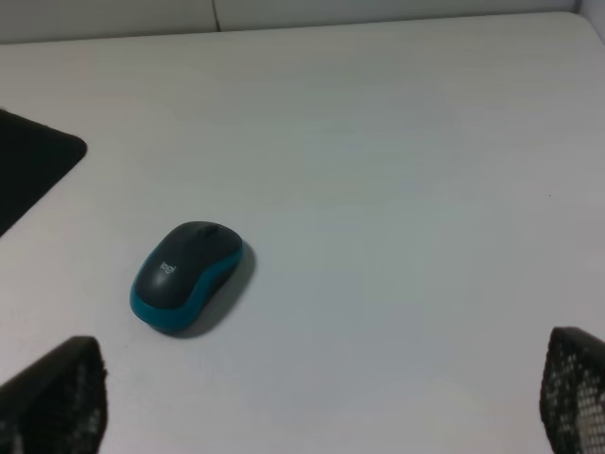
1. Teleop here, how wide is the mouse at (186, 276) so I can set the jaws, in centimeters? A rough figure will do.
5
